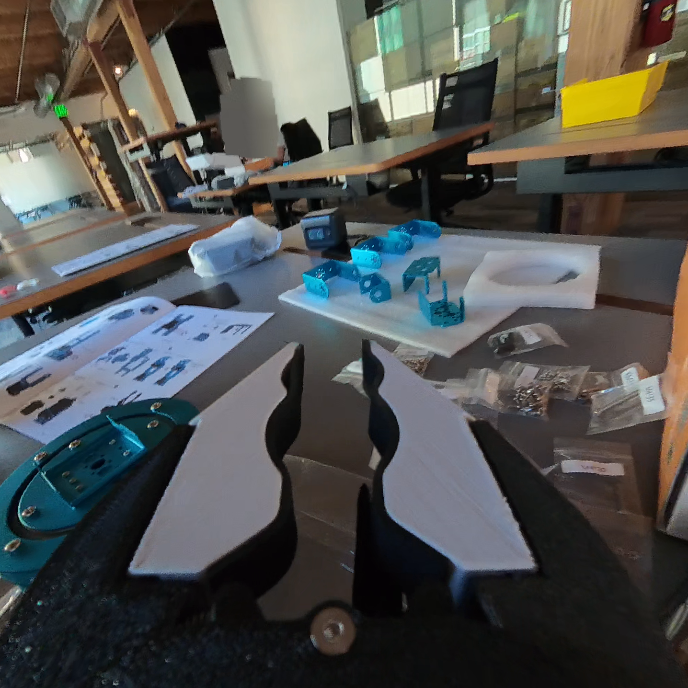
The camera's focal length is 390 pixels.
- pixel column 166, row 295 z distance from camera (centimeters): 72
- direct distance pixel column 596, row 556–pixel column 346, row 378 (centimeters): 30
- camera-to-pixel column 480, row 50 distance (centimeters): 401
- pixel column 596, row 556 observed depth (centimeters): 6
- pixel column 493, row 291 range from camera (centimeters): 41
- measured depth of pixel column 346, row 378 (centimeters): 36
- pixel column 493, row 291 ↔ pixel column 480, row 50 distance (centimeters): 464
